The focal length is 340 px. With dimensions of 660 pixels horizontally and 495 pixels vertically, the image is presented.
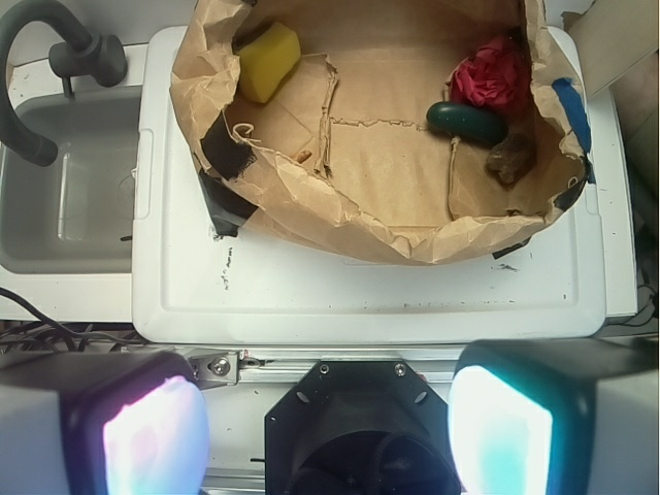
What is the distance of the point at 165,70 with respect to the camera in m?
0.306

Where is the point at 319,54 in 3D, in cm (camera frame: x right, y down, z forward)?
(0.4, -16.8, 28.3)

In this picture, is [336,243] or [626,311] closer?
[336,243]

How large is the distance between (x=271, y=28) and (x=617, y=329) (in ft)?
1.284

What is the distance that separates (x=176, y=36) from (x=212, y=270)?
0.225 m

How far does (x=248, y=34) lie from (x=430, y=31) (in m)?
0.158

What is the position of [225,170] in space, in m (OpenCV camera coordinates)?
(-0.047, -0.043, 0.180)

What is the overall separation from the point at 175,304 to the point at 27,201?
0.214 m

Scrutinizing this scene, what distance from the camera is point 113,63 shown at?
11.90 inches

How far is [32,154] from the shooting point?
0.240m

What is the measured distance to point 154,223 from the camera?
294mm

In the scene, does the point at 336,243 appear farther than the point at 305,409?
No

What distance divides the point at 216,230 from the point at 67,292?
0.518 feet

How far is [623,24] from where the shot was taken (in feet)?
0.763

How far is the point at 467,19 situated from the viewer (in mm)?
253

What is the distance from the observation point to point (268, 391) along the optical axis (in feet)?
0.975

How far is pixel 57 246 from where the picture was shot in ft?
1.137

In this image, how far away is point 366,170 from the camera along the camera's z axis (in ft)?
0.938

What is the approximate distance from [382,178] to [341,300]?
107 mm

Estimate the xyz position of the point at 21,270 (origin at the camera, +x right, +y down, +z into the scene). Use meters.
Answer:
(-0.287, 0.018, 0.312)
